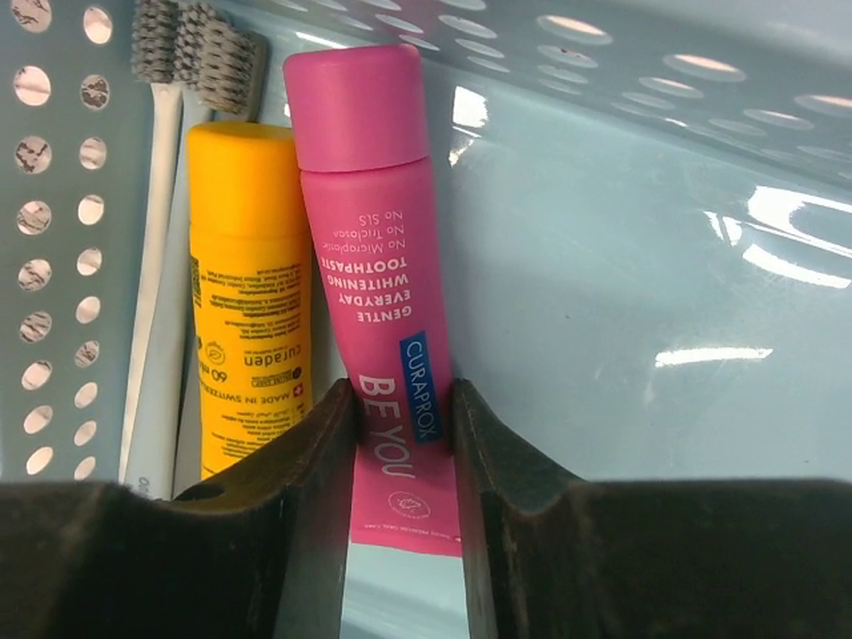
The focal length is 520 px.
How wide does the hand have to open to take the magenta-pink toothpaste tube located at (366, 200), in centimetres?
2.7 centimetres.
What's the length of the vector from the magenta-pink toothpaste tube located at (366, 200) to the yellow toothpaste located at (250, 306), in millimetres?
43 millimetres.
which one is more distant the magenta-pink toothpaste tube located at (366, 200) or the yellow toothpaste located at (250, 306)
The yellow toothpaste.
